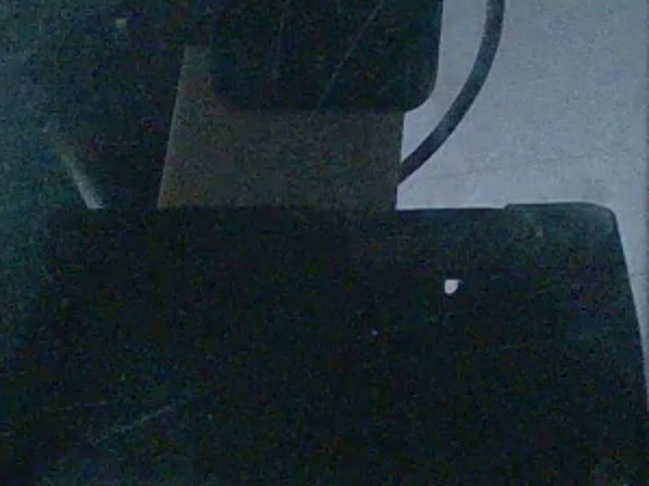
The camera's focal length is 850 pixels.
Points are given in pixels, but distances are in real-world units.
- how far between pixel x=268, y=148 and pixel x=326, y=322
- 1.8 centimetres
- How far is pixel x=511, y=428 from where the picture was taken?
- 8.5 centimetres
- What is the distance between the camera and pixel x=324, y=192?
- 7.9 centimetres
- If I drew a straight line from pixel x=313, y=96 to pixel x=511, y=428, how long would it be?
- 3.8 centimetres
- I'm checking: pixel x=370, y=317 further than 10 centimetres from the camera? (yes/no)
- No
